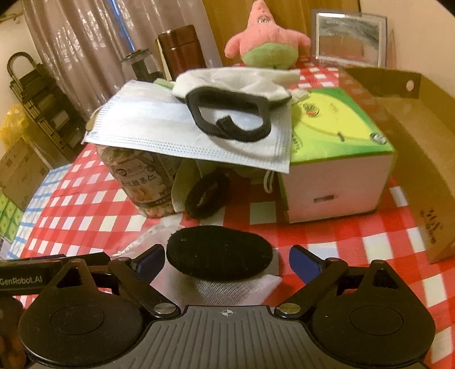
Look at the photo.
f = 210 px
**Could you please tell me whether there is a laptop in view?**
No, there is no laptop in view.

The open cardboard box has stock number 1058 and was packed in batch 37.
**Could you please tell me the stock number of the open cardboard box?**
The stock number of the open cardboard box is 1058.

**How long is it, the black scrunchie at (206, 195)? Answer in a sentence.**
The true length of the black scrunchie at (206, 195), not its pixel size, is 60 millimetres.

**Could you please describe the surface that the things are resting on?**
They are resting on a surface with a red and white pattern.

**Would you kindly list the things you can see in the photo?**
I can see dark ring-shaped bands, crumpled white material, a box with green on top, a pink plush, an open cardboard box, a patterned cylinder, chairs and black gripper parts.

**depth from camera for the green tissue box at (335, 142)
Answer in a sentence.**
The depth of the green tissue box at (335, 142) is 137 millimetres.

